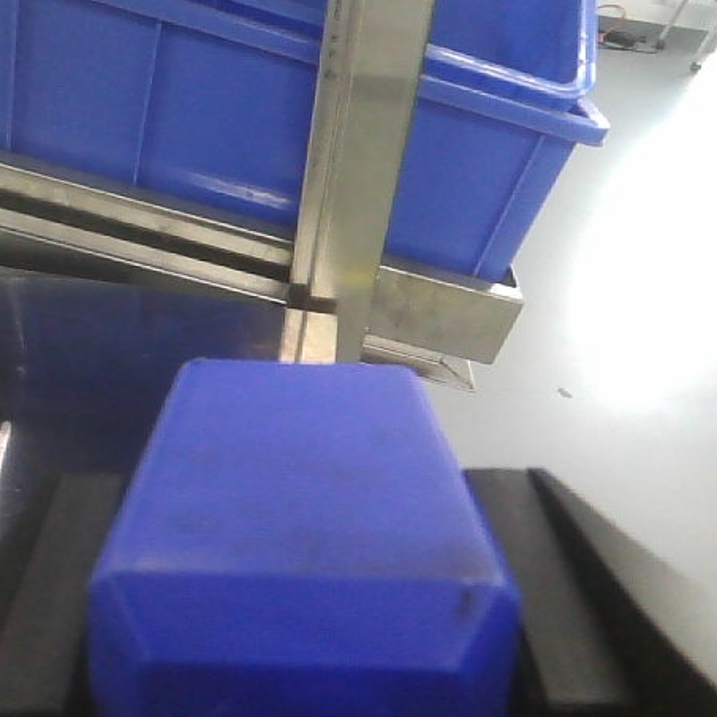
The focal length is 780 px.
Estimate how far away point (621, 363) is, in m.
1.877
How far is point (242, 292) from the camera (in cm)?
59.3
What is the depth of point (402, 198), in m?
0.615
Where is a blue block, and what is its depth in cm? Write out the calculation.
Position in the image: (299, 565)
Endpoints: (110, 538), (491, 538)
Apparent size = 491 - 110 = 381 px
Physical size ≈ 4.2 cm
Depth = focal length × physical size / apparent size = 780 × 4.2 / 381 = 8.6 cm
